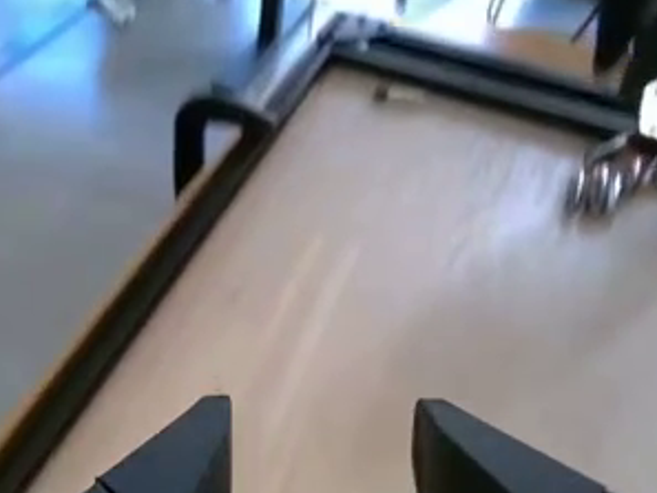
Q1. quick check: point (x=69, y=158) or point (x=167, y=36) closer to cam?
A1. Pretty sure it's point (x=69, y=158).

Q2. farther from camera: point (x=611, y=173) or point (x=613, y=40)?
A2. Point (x=611, y=173).

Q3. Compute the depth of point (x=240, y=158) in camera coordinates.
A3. I'd estimate 567 mm.

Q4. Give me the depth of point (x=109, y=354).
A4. About 411 mm.

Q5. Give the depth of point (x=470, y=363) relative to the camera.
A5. The camera is 460 mm from point (x=470, y=363).

